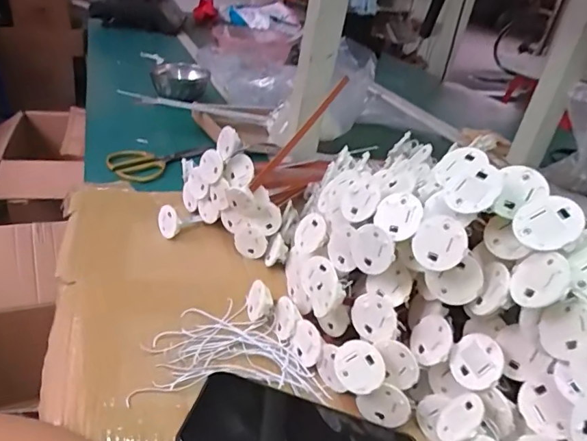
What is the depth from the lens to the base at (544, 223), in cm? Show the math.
Edges: (511, 223), (585, 223)
Physical size across the line of sight ≈ 4.9 cm
Apparent size = 585 - 511 = 74 px
Focal length ≈ 470 px
Distance = focal length · physical size / apparent size = 470 · 4.9 / 74 = 31.1 cm
